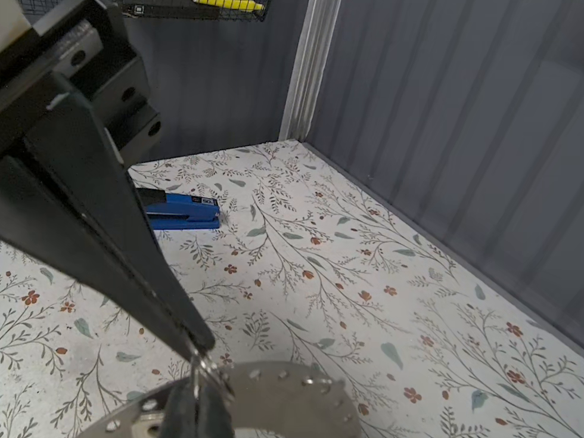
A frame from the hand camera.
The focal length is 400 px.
Check if the spot at pixel (x=32, y=235) is closer to camera than the spot at pixel (x=259, y=339).
A) No
B) Yes
-> B
Check if the spot at pixel (x=223, y=171) is closer to camera than the spot at pixel (x=67, y=77).
A) Yes
B) No
-> B
Check if the spot at pixel (x=419, y=379) is closer to camera than the spot at pixel (x=387, y=300).
A) Yes
B) No
-> A
Depth estimate for the spot at pixel (x=131, y=143), please.
A) 25.6 centimetres
B) 42.2 centimetres
C) 9.4 centimetres
D) 15.5 centimetres
-> D
